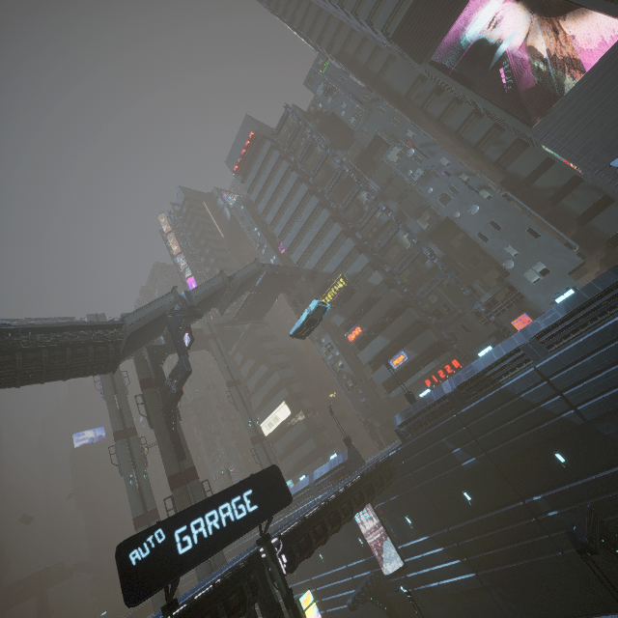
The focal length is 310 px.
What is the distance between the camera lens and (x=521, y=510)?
19.2 meters

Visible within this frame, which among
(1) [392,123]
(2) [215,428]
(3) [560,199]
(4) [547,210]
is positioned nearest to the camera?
(3) [560,199]

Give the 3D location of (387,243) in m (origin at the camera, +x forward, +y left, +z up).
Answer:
(38.91, -9.91, 8.21)

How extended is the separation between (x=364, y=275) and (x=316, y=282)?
25.2ft

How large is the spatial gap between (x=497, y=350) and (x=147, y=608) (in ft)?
221

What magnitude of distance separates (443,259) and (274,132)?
34410 millimetres

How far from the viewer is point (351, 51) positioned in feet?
144

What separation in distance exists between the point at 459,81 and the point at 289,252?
3443 centimetres

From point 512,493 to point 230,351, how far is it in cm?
5120

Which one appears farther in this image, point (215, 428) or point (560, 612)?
point (215, 428)

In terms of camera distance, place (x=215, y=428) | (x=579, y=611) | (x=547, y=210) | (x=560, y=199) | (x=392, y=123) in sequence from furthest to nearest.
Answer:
(x=215, y=428)
(x=392, y=123)
(x=547, y=210)
(x=560, y=199)
(x=579, y=611)

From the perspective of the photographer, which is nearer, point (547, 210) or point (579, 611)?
point (579, 611)

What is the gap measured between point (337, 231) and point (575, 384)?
2948 cm

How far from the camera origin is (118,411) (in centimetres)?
3553

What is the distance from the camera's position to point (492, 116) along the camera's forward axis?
30.8 meters

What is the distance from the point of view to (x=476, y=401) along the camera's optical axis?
21.2m

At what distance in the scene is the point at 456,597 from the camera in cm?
2216

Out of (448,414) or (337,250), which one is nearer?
(448,414)

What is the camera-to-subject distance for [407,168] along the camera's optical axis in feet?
121

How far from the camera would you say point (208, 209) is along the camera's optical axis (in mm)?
74625

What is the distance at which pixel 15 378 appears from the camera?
20344mm

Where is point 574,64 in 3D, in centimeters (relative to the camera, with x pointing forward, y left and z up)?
(7425, -6369, 5882)

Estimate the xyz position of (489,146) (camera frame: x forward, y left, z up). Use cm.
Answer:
(3281, -1912, 1728)
